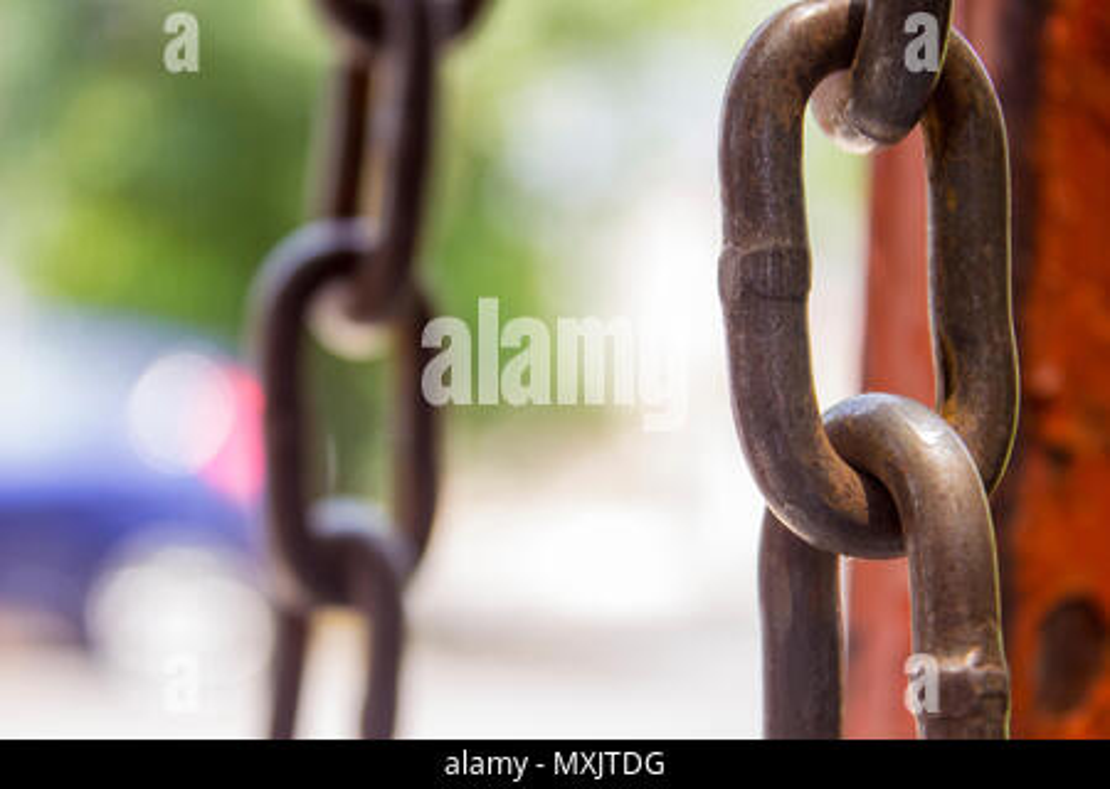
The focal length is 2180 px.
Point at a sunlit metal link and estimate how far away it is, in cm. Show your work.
Pixel: (933, 585)
Opposite edges: (837, 735), (921, 405)
Size in pixels = √((921 - 837)² + (735 - 405)²) = 341 px
True size ≈ 4.0 cm
Depth = focal length × true size / size in pixels = 2180 × 4.0 / 341 = 25.6 cm
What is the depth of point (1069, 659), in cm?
34.5
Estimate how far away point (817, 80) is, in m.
0.266
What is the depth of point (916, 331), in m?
0.352
